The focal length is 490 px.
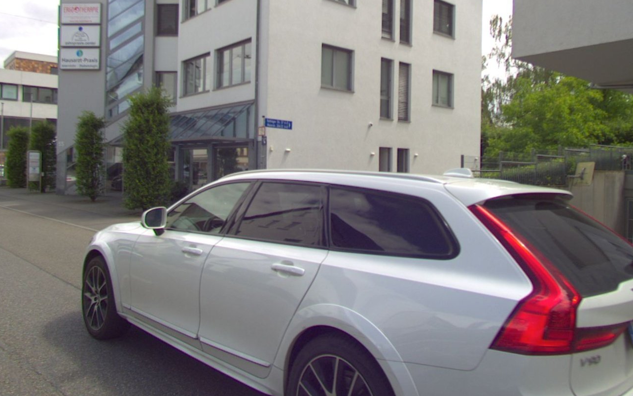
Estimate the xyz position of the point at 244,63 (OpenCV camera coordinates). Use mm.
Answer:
(-2954, -5380, 19880)

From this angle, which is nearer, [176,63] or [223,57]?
[223,57]

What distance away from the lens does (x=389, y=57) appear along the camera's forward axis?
1994 cm

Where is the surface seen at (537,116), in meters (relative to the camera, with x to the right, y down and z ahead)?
(13.50, -4.86, 29.92)

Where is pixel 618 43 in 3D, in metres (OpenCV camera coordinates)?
(5.29, -2.63, 8.49)

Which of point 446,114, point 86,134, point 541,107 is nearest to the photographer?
point 86,134

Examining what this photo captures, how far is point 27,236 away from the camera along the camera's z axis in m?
11.1

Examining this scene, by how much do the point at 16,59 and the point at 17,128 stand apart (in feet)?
81.4

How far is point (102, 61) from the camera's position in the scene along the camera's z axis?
23.3 meters

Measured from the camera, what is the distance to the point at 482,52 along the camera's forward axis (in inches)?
963

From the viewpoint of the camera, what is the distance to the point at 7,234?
11299 millimetres

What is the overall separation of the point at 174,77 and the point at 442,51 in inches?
536

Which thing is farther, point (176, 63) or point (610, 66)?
point (176, 63)

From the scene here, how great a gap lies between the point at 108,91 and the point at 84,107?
1.42 meters

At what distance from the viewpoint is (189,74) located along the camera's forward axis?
21463 millimetres

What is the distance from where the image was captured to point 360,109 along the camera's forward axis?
62.5 feet

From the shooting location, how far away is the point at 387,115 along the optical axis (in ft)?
67.4

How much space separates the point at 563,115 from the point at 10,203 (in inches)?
1157

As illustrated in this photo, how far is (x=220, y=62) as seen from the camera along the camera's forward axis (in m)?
19.0

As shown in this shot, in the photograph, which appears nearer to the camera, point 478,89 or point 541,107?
point 478,89

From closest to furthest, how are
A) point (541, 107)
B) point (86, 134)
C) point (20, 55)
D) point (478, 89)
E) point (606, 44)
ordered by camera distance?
1. point (606, 44)
2. point (86, 134)
3. point (478, 89)
4. point (541, 107)
5. point (20, 55)

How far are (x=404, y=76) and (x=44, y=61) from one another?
54733 millimetres

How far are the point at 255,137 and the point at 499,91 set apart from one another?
4315 centimetres
